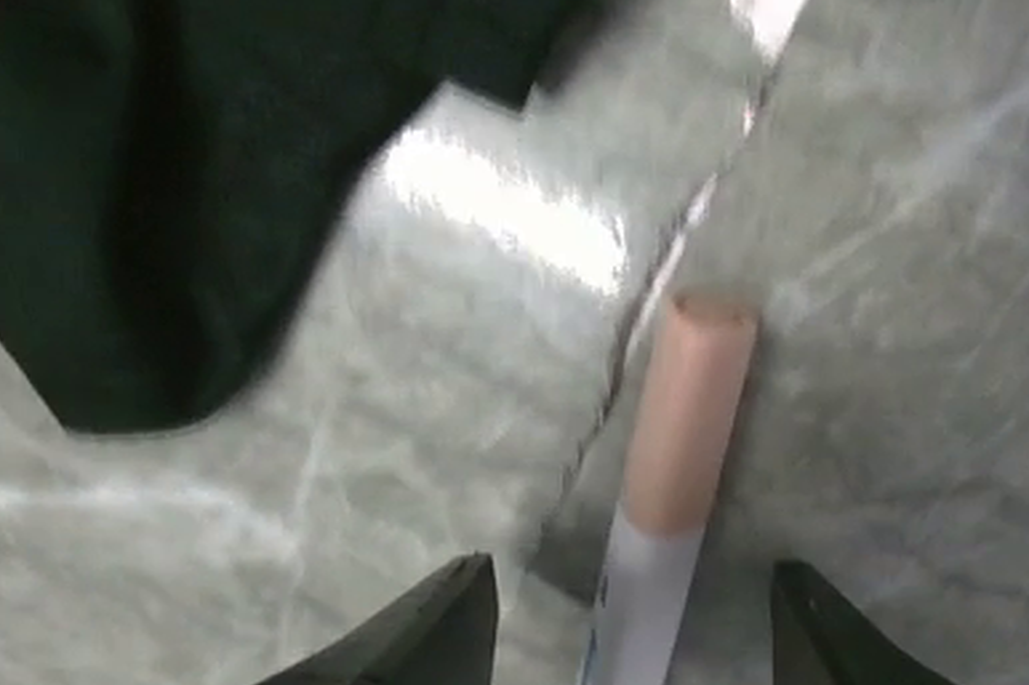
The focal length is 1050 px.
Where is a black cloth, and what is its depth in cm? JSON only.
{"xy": [126, 46], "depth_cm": 12.7}
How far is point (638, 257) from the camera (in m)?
0.135
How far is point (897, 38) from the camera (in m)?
0.117
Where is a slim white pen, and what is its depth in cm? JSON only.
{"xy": [707, 337], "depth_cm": 13.0}
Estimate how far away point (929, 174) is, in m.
0.123
